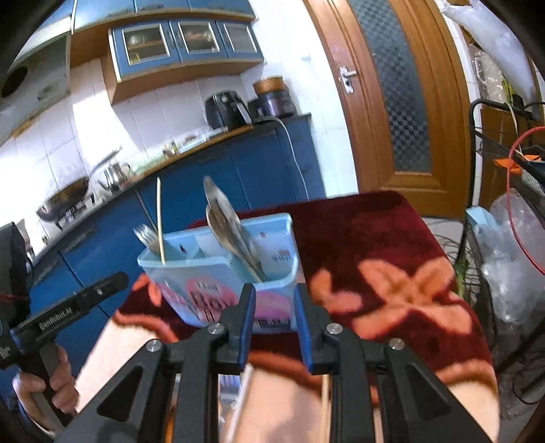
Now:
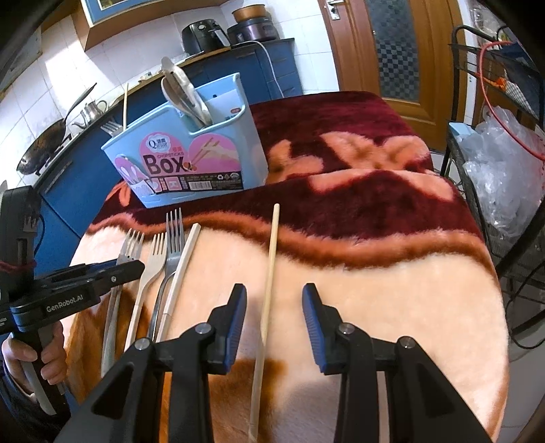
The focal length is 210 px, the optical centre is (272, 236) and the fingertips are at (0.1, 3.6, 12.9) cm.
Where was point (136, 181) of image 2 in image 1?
[178, 303]
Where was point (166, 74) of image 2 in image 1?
[210, 201]
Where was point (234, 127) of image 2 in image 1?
[289, 288]
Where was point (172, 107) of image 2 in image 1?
[223, 256]
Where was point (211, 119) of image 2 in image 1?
[259, 261]
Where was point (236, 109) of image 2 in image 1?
[284, 251]
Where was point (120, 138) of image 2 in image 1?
[165, 269]
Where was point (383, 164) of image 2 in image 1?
[414, 297]
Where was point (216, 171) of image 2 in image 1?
[266, 317]
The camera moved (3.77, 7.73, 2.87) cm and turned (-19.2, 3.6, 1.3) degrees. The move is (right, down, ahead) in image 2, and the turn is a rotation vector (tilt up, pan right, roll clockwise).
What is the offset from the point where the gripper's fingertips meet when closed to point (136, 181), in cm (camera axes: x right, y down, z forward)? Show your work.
Match in image 1: (178, 303)
Lens distortion: too large to triangulate
Depth ≈ 21.6 cm
Right of the camera ≈ -17.1 cm
Down from the camera ≈ -7.0 cm
From the fingertips = (right, down, depth) - fingertips = (-17.1, -7.0, 21.6) - (0.1, 3.6, 12.9) = (-17.2, -10.6, 8.7) cm
Between the fingers? no
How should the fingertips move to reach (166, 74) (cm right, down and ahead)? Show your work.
Match in image 1: (210, 201)
Lens distortion: too large to triangulate
Depth ≈ 15.3 cm
Right of the camera ≈ -11.6 cm
Down from the camera ≈ -17.6 cm
From the fingertips = (right, down, depth) - fingertips = (-11.6, -17.6, 15.3) - (0.1, 3.6, 12.9) = (-11.7, -21.2, 2.4) cm
Between the fingers? no
